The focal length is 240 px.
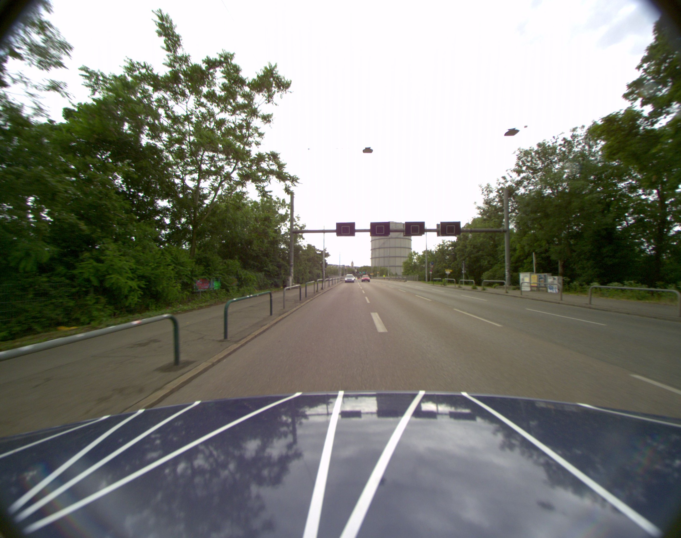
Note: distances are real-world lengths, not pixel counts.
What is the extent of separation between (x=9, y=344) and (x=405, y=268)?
66743 mm

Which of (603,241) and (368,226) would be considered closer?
(368,226)

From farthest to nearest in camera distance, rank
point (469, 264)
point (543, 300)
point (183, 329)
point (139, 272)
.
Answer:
point (469, 264) → point (543, 300) → point (139, 272) → point (183, 329)

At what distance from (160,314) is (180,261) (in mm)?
2921

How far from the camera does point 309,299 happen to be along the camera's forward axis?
14.3 metres

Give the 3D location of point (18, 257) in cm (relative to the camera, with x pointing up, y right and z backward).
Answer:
(33, -761, -562)

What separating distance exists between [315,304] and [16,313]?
30.6ft

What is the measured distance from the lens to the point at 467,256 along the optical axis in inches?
1545

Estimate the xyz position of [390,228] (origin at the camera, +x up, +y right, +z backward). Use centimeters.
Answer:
(389, 442, -2179)

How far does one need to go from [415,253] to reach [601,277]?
141ft

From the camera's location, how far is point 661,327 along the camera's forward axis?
7.48 metres

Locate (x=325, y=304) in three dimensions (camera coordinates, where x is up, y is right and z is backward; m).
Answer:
(-1.69, -0.81, -12.20)

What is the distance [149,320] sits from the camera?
7.61 meters

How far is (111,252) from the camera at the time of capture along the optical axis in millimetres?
7096

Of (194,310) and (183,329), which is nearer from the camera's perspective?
(183,329)

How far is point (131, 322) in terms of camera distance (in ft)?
24.6

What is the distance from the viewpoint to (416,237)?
22523mm

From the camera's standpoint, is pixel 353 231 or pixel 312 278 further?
pixel 312 278

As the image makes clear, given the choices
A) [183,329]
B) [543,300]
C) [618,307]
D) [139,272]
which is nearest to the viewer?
[183,329]

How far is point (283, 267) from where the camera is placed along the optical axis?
76.5ft

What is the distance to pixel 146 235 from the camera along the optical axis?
920 cm

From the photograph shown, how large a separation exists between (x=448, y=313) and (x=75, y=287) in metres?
12.8

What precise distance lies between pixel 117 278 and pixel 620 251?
1440 inches
